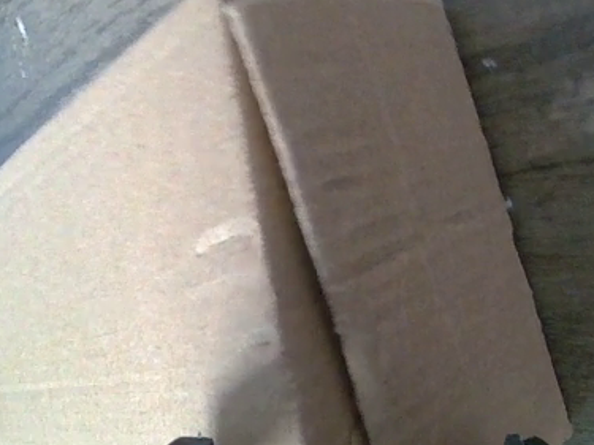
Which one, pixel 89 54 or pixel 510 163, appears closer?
pixel 510 163

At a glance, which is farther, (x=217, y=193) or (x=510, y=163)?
(x=510, y=163)

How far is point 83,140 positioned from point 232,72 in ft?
0.162

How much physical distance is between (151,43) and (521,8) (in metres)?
0.066

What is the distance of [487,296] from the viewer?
0.358 feet

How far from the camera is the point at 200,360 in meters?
0.098

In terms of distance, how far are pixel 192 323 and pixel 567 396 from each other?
0.256ft

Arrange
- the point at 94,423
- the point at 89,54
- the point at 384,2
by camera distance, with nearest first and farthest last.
the point at 384,2, the point at 94,423, the point at 89,54

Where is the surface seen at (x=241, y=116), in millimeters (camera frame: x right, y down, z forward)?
(-7, -14, 85)

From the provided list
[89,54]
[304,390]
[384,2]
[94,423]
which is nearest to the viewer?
[304,390]

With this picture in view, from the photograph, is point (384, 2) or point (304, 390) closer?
point (304, 390)

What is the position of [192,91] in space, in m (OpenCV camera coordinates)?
(-0.015, -0.019, 0.094)

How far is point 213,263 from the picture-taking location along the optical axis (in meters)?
0.093

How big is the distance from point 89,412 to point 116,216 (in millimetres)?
47

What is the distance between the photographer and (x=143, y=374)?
11.3 cm

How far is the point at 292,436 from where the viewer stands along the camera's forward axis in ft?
0.270

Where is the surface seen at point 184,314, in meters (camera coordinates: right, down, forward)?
(-0.018, 0.015, 0.101)

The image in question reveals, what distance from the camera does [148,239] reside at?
10.8 cm

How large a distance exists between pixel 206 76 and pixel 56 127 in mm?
55

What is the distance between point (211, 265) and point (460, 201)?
46 mm

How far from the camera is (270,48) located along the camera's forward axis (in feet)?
0.284

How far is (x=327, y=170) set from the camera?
88 millimetres

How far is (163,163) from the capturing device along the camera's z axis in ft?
0.333
